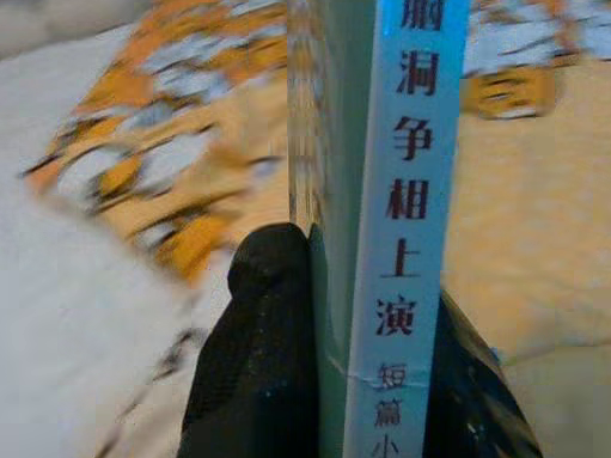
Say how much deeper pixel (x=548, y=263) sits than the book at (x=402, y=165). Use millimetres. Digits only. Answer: 290
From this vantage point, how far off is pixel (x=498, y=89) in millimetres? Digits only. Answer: 536
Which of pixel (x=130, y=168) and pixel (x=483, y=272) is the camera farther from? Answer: pixel (x=130, y=168)
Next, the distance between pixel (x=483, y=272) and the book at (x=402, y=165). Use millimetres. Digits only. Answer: 319
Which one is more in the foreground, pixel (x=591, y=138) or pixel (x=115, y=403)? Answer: pixel (x=115, y=403)
